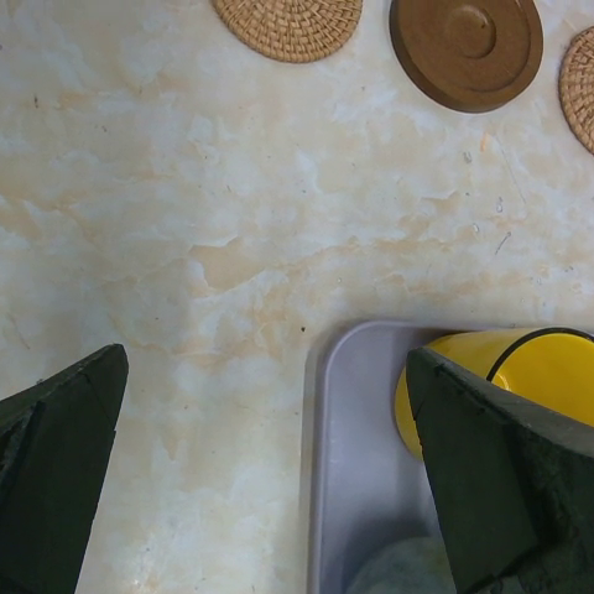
Prompt: tcp to the yellow mug at (555,384) along the approach axis, how far
Answer in a sentence.
Response: The yellow mug at (555,384) lies ahead of the gripper tips, along the gripper axis, by 5.1 cm.

Prompt: Teleop check — nudging the hand 5 cm forward, would it still be short of the lavender tray at (350,470)?
Response: No.

Prompt: Which direction, left or right, aligns the end effector with the lavender tray at (350,470)? Answer in a sentence.
Response: For alignment with the lavender tray at (350,470), the direction of travel is right.

